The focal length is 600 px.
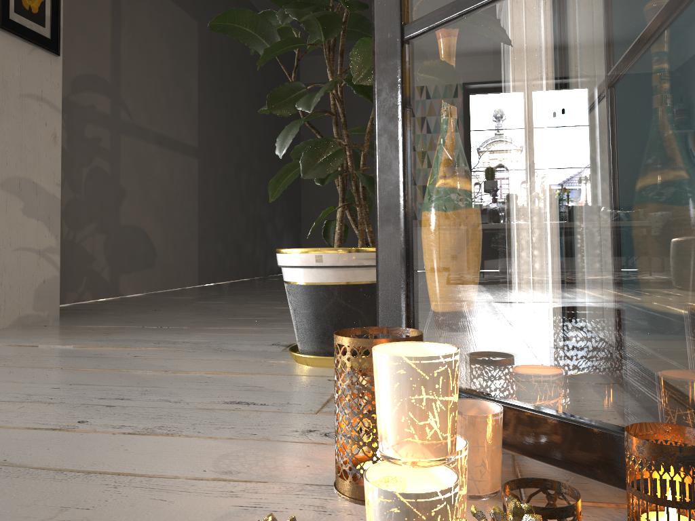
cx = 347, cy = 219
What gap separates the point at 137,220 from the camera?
164 inches

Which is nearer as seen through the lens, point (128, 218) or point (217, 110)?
point (128, 218)

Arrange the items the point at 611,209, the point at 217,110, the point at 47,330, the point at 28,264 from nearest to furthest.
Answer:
1. the point at 611,209
2. the point at 47,330
3. the point at 28,264
4. the point at 217,110

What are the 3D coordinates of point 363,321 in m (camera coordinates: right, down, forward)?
(0.04, 0.25, 1.49)

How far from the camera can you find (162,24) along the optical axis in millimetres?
4571

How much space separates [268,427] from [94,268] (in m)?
3.03

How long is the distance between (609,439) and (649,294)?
178mm

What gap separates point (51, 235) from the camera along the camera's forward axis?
265 centimetres

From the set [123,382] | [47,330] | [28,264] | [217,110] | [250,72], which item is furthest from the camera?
[250,72]

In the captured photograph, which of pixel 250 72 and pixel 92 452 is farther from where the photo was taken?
pixel 250 72

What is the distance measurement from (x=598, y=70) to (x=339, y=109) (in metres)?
0.92

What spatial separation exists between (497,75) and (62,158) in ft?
10.3

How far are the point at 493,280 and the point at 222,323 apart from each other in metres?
1.72

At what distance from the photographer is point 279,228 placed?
7.34 m

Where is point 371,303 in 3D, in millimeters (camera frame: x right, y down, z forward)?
(60, 208, 1486)

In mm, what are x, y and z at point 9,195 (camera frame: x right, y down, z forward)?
(-1353, -95, 2406)

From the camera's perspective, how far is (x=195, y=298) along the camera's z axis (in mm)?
3714

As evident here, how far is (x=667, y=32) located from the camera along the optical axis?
0.66 meters

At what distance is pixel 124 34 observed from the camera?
13.3ft

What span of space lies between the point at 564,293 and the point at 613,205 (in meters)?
0.13

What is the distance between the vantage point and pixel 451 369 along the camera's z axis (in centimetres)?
53

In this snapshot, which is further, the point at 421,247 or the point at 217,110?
the point at 217,110

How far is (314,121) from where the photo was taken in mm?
8331
